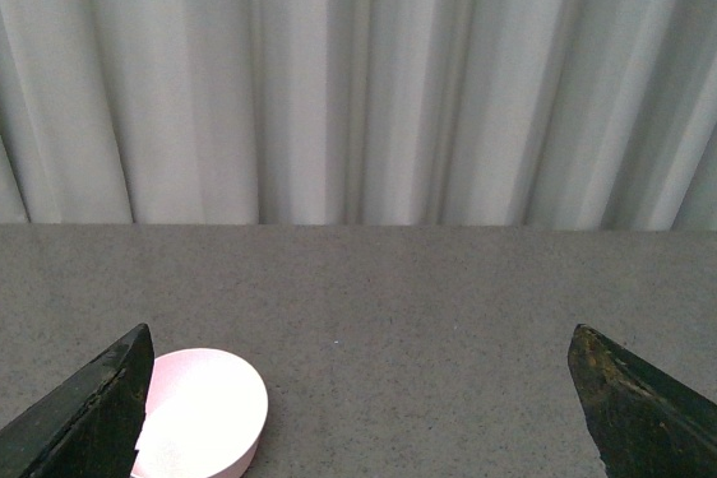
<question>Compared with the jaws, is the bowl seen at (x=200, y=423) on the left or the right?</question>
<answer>left</answer>
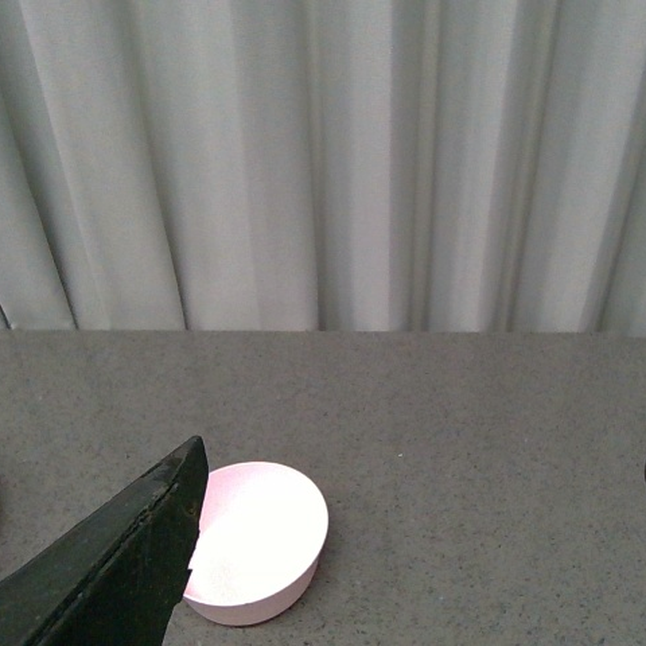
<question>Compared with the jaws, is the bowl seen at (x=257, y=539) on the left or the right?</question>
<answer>left</answer>
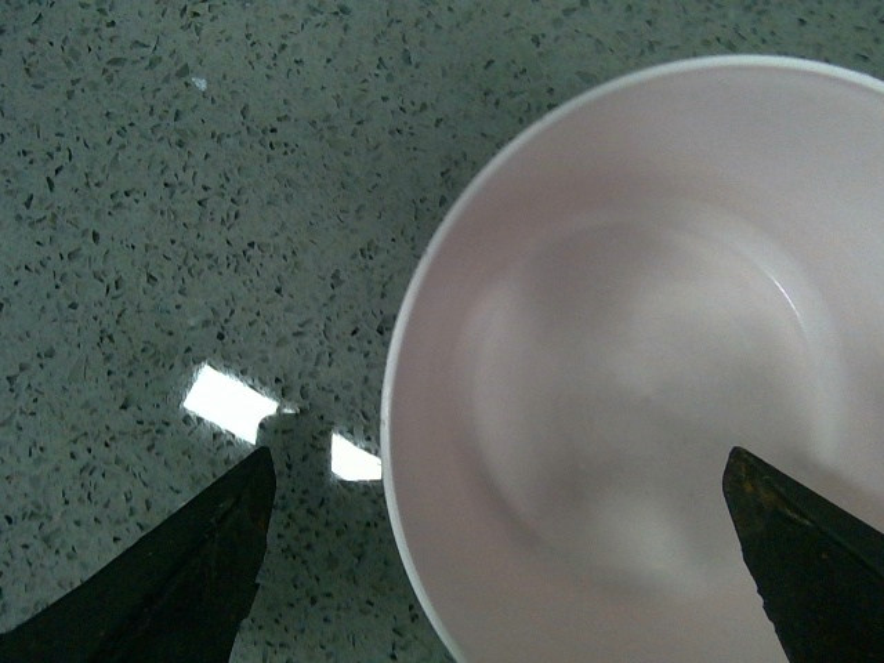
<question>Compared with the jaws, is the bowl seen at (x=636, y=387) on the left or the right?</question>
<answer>right</answer>
